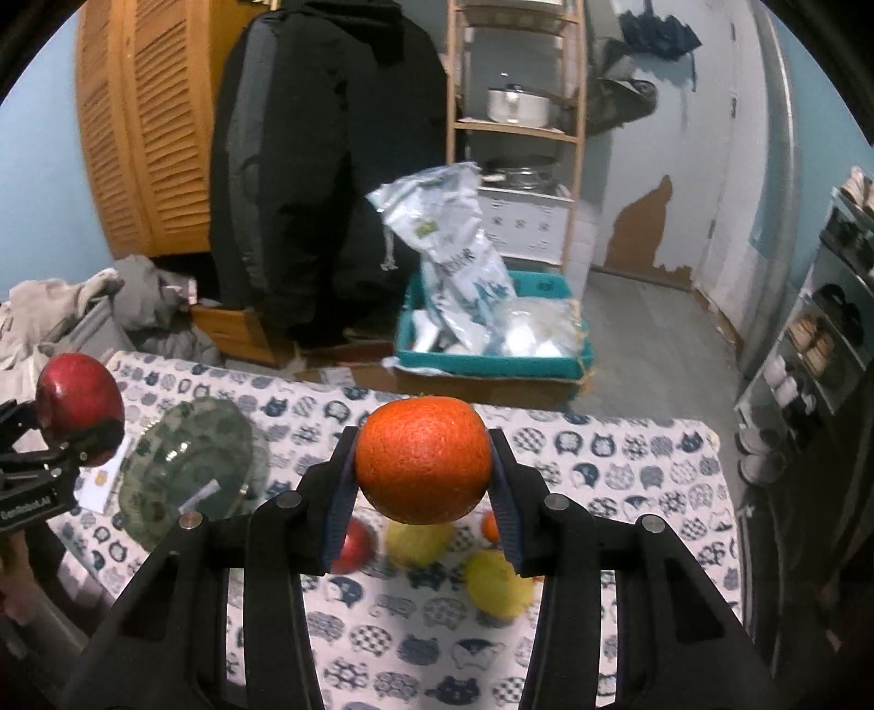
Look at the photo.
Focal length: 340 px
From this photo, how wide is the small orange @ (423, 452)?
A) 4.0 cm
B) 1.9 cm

A) 4.0 cm

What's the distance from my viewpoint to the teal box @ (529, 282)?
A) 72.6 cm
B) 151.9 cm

A) 72.6 cm

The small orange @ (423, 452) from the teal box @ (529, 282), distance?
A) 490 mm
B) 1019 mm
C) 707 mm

C) 707 mm

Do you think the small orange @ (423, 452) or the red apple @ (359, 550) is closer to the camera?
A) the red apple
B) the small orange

B) the small orange

